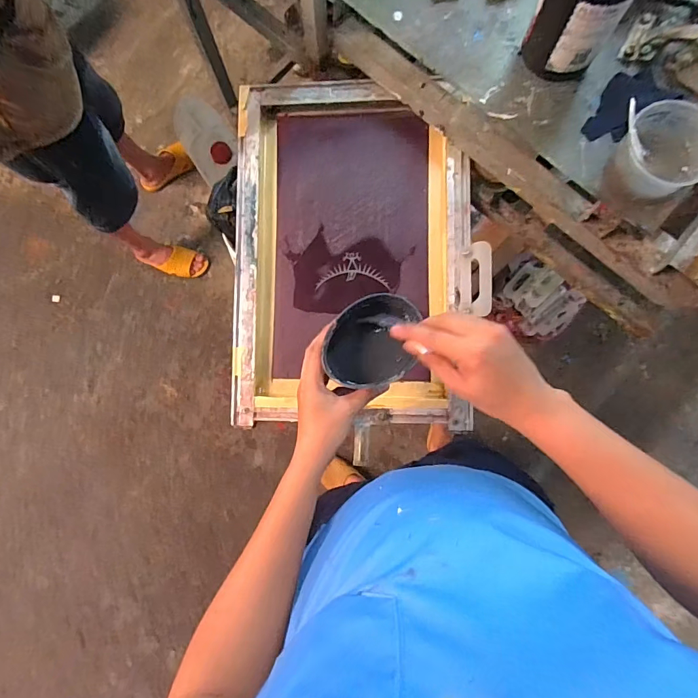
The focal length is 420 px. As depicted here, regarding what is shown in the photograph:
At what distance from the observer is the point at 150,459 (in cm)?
133.8

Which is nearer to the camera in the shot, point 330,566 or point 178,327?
point 330,566

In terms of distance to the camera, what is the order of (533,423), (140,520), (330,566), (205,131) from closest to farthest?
1. (330,566)
2. (533,423)
3. (205,131)
4. (140,520)

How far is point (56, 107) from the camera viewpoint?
0.779m

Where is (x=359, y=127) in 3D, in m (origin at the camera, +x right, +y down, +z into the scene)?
(0.018, -0.392, 0.749)

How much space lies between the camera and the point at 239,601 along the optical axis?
0.401 meters

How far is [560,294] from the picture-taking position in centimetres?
107.0

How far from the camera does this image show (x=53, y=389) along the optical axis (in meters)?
1.360

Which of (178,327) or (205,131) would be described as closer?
(205,131)

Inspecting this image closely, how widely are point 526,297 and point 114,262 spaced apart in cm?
126.5

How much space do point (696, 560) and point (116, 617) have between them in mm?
1491

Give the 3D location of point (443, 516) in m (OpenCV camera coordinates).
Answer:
(0.075, 0.133, 0.335)

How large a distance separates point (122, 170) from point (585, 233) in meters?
0.993

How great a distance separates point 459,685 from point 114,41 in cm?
199.4

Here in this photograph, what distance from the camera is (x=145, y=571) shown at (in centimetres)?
129.1

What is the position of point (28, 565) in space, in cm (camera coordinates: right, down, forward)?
(-96.1, 64.9, 127.0)

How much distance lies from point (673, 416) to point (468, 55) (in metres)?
1.255

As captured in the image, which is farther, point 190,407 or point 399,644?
point 190,407

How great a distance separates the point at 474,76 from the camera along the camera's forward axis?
2.013 ft

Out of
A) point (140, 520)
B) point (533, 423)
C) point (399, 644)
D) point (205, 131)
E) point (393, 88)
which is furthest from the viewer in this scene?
point (140, 520)

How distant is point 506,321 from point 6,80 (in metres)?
1.127

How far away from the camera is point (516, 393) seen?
0.390 m

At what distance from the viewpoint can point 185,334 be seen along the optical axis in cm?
138.9
